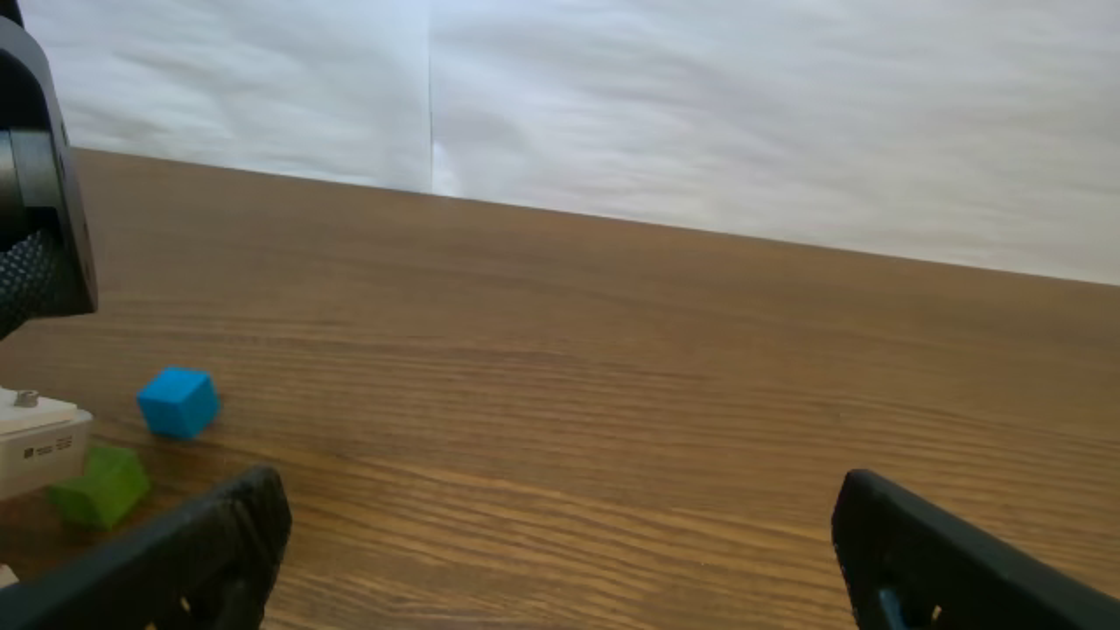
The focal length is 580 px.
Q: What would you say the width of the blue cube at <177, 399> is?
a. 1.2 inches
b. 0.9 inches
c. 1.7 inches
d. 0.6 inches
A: c
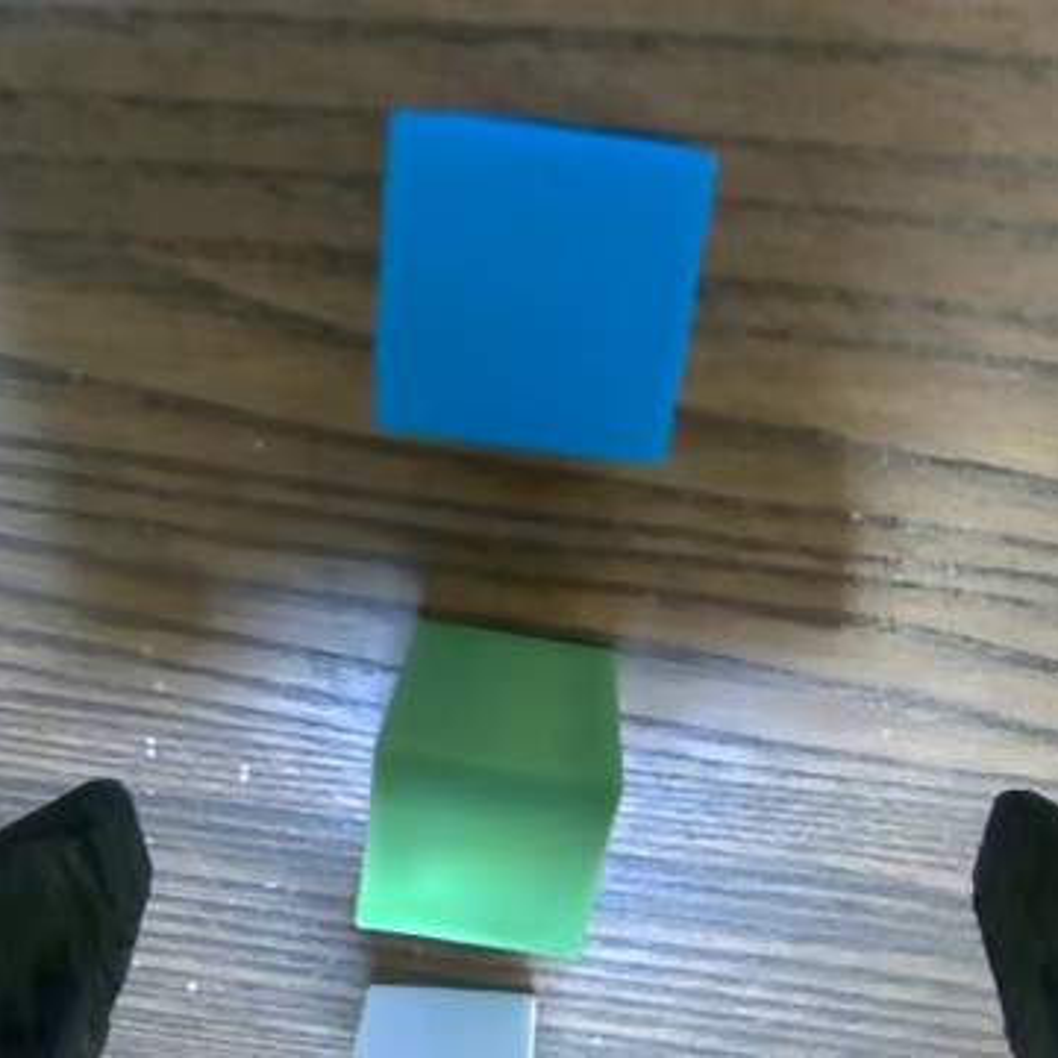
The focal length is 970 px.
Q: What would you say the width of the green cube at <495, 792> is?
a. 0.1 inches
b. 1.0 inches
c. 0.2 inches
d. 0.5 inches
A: b
